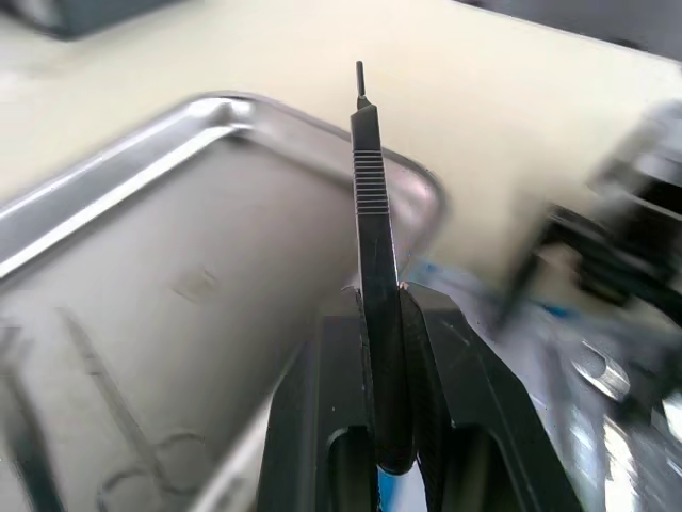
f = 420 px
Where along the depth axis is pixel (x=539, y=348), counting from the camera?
Looks like 22.3 cm.
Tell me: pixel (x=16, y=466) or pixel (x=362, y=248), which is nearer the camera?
It looks like pixel (x=362, y=248) is nearer.
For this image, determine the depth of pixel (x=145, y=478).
16.4 cm from the camera.
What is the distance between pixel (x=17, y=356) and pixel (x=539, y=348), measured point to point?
26.1 cm
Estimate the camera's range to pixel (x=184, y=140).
It's about 32.6 cm away.
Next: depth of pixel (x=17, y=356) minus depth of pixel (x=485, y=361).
Around 13.0 cm deeper.
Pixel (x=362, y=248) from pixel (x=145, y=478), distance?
Roughly 13.8 cm in a straight line.
